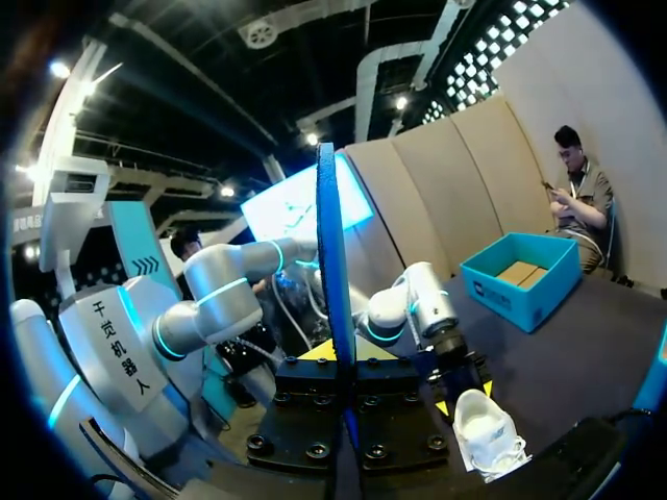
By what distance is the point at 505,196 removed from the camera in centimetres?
203.2

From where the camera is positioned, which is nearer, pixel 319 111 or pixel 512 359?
pixel 512 359

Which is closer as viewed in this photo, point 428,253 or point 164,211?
point 428,253

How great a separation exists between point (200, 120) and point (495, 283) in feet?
14.08

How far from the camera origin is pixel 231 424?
158.7 centimetres

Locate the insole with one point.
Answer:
(335,281)

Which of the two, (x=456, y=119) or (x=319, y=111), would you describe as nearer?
(x=456, y=119)

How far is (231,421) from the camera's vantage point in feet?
5.39

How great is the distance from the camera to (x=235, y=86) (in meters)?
2.36

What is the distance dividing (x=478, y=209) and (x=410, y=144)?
1087 millimetres

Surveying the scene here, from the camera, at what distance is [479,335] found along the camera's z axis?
21.52 inches

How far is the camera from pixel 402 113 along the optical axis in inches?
191.07

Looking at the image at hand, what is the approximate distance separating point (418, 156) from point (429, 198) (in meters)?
0.48

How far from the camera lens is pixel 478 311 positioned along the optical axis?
65.4cm

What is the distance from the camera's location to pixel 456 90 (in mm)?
3408

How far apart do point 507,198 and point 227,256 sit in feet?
9.06

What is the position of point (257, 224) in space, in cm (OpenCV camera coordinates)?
(-80.5, -28.3, 182.5)

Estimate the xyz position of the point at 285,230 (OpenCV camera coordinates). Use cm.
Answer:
(-55.4, -22.4, 185.9)
